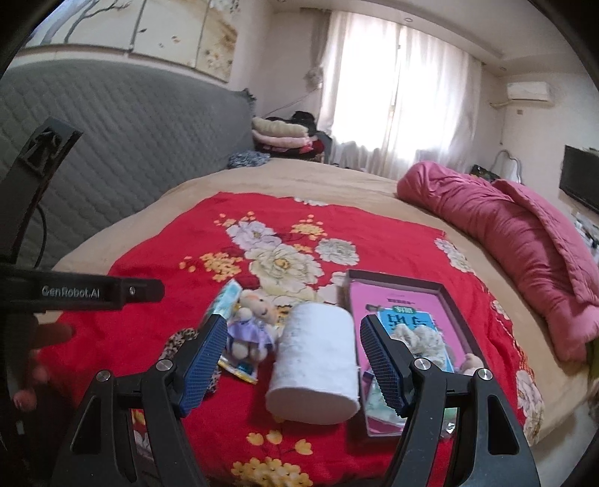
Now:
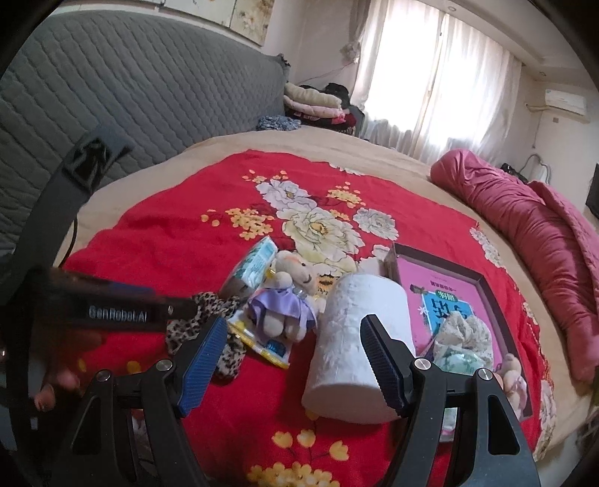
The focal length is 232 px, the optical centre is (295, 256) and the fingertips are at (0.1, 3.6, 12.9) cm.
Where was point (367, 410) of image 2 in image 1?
[326, 413]
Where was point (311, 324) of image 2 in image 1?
[269, 347]
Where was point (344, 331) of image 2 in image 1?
[290, 350]
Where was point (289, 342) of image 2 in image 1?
[255, 362]
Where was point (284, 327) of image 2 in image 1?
[249, 351]
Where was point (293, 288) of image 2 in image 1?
[254, 320]
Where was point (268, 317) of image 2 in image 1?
[235, 344]
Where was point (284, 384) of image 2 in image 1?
[253, 395]
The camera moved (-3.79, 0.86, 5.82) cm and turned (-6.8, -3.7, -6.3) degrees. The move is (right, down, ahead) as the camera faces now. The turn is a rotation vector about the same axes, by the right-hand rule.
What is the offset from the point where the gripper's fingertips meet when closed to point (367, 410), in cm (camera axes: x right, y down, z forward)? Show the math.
Same point in image 1: (326, 413)
Lens distortion: too large to triangulate
Depth ≈ 14.7 cm
Right of the camera ≈ 5.7 cm
Down from the camera ≈ 12.2 cm
From the fingertips = (right, down, depth) − fingertips = (5.7, 12.2, 14.7) − (0.1, 3.6, 12.9) = (5.6, 8.6, 1.8) cm
Would closing now pinch that exact spot? no
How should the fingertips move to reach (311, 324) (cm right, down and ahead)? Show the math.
Same point in image 1: (269, 347)
Lens distortion: too large to triangulate
Depth ≈ 21.5 cm
Right of the camera ≈ 1.5 cm
Down from the camera ≈ 6.5 cm
From the fingertips = (right, down, depth) − fingertips = (1.5, 6.5, 21.5) − (0.1, 3.6, 12.9) = (1.4, 2.9, 8.6) cm
Would closing now pinch that exact spot? no
